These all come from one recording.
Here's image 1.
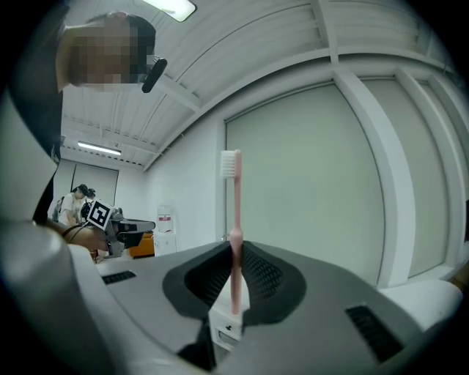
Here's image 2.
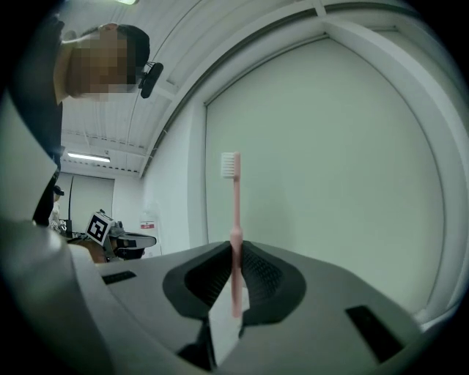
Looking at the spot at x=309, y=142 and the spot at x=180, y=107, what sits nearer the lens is the spot at x=309, y=142.
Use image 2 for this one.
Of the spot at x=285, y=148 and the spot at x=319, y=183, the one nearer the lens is the spot at x=319, y=183.
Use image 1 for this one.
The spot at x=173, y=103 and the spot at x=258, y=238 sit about 2.28 m from each other.
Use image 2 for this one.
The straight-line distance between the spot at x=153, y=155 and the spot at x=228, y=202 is 2.79 m.
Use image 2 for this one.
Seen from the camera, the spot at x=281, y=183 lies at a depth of 0.53 m.
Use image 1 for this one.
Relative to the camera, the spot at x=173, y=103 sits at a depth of 1.43 m.
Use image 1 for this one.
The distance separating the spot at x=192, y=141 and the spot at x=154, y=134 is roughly 1.34 m.
